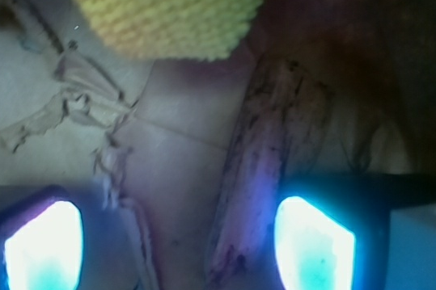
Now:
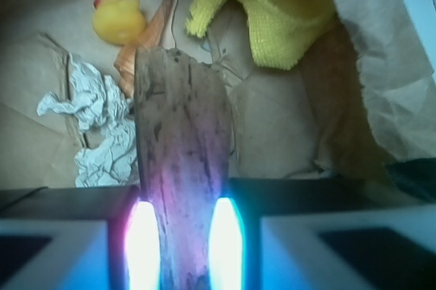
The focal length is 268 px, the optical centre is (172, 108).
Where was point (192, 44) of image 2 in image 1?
out of view
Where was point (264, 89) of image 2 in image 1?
[183, 117]
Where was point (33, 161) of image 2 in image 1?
out of view
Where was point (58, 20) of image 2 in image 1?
out of view
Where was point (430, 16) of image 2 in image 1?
out of view
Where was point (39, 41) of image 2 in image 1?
out of view
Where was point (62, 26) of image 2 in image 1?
out of view
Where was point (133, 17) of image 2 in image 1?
out of view
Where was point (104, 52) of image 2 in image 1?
out of view
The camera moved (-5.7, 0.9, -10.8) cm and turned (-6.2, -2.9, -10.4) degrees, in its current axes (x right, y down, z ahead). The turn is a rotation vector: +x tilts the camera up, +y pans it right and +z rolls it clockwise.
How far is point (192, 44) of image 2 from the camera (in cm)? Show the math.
Match in image 1: out of view, so can't triangulate
Depth ~ 18.5 cm
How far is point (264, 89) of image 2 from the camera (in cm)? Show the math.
Match in image 1: (183, 117)
Lens distortion: small
Corrected for the turn = (183, 117) rotated by (6.2, 2.9, 10.4) degrees = (197, 91)
Parallax in x = 197 - 264 = -67 px
Pixels from centre = 197 - 172 = 25 px
Depth = (focal length * move right - pixels from centre * move ahead) / parallax = (268 * (-5.7) - 25 * (-10.8)) / (-67) = (-1527.6 - (-270)) / (-67) = -1257.6 / (-67) = 18.8 cm
